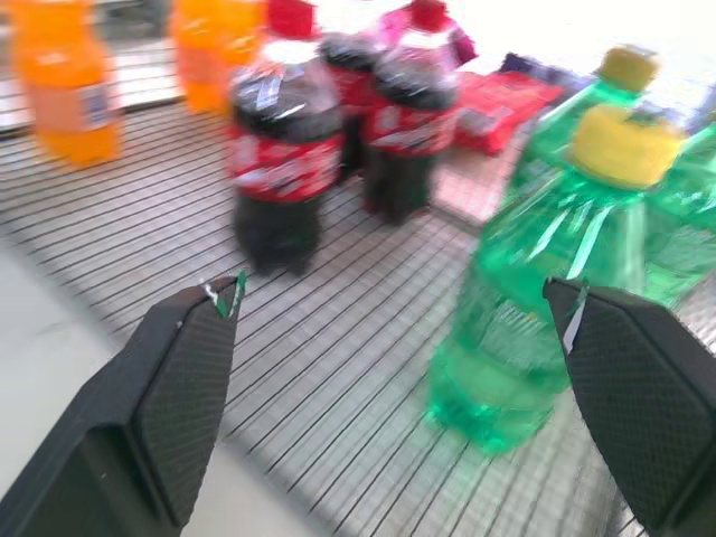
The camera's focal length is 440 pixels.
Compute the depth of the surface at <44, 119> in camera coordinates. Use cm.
31.0

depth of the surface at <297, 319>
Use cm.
27.0

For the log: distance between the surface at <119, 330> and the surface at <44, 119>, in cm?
18.1

